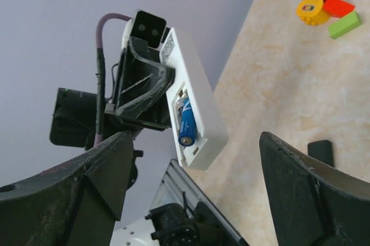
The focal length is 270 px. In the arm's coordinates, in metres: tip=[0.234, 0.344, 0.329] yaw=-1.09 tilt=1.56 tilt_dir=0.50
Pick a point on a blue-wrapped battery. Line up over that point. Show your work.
Blue-wrapped battery: at (187, 125)
Spot straight below the gripper: (212, 144)
Offset right in the image ≈ -0.014 m
Offset up in the image ≈ 0.016 m
Image right, in the arm's axes = (cos(yaw), sin(yaw)) = (cos(-1.09), sin(-1.09)) = (0.462, -0.887)
Image up, in the arm's axes = (-sin(yaw), cos(yaw)) = (0.887, 0.462)
Move = offset right × image right + offset up × image up = -0.014 × (0.462, -0.887) + 0.016 × (0.887, 0.462) = (0.008, 0.020) m
Goal = tip + move = (0.234, 0.344) + (0.008, 0.020) = (0.242, 0.364) m
Length of the move = √(0.008² + 0.020²) = 0.022 m
Already lined up (within 0.02 m)? 0.022 ≥ 0.02, so no
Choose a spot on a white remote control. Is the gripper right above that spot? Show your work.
White remote control: at (205, 111)
Spot straight below the gripper: (212, 144)
Offset right in the image ≈ -0.003 m
Offset up in the image ≈ 0.025 m
Image right, in the arm's axes = (cos(yaw), sin(yaw)) = (cos(-1.09), sin(-1.09)) = (0.462, -0.887)
Image up, in the arm's axes = (-sin(yaw), cos(yaw)) = (0.887, 0.462)
Move = offset right × image right + offset up × image up = -0.003 × (0.462, -0.887) + 0.025 × (0.887, 0.462) = (0.021, 0.014) m
Goal = tip + move = (0.234, 0.344) + (0.021, 0.014) = (0.255, 0.358) m
Length of the move = √(0.021² + 0.014²) = 0.025 m
Lined up (within 0.02 m)? 0.025 ≥ 0.02, so no
